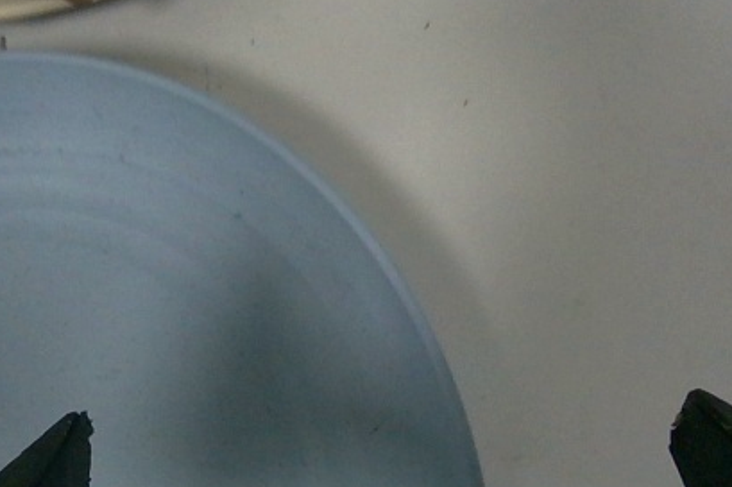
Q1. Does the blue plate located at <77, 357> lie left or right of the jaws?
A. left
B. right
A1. A

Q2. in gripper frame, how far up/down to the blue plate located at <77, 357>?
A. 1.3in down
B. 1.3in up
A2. A

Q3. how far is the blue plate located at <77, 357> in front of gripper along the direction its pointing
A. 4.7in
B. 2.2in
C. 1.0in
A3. B

